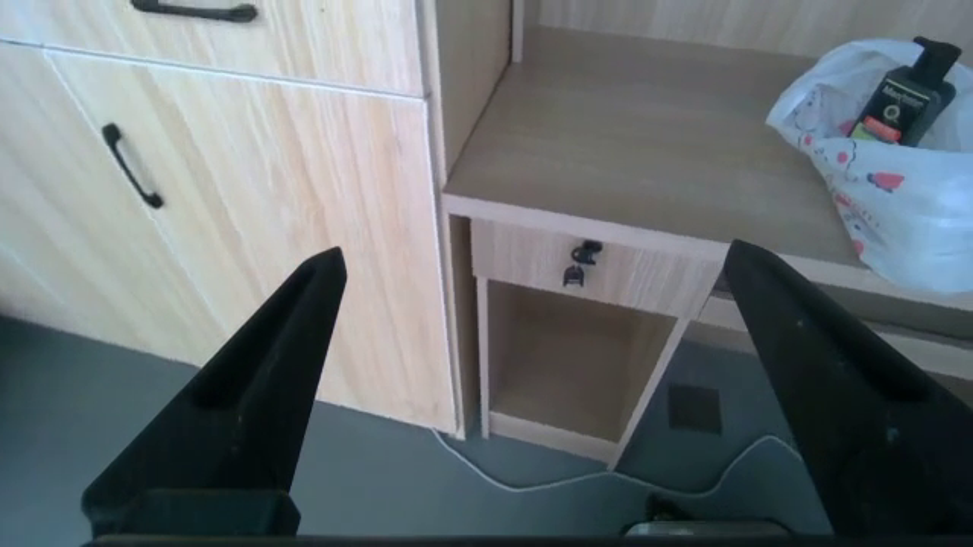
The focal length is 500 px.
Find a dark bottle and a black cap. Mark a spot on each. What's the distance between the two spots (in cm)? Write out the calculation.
Dark bottle: pixel (914, 96), depth: about 53.2 cm
Black cap: pixel (940, 53), depth: about 50.9 cm
Offset across the image: about 3.6 cm
Depth offset = 53.2 - 50.9 = 2.3 cm
Distance = sqrt(offset across the image^2 + depth offset^2) = sqrt(3.6^2 + 2.3^2) = 4.3 cm
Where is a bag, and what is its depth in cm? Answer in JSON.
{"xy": [900, 187], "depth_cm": 44.7}
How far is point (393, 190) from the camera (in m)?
0.571
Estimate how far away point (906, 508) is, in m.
0.072
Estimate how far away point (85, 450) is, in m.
1.112
